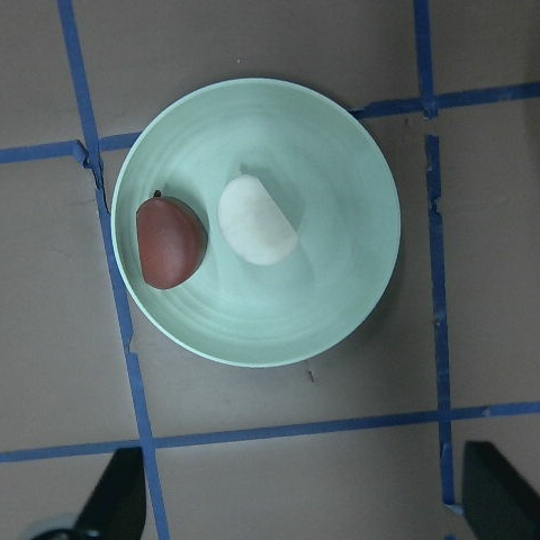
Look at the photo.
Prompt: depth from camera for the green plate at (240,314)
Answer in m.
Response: It's roughly 0.40 m from the lens.

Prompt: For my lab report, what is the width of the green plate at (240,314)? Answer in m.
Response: I'd estimate 0.20 m.

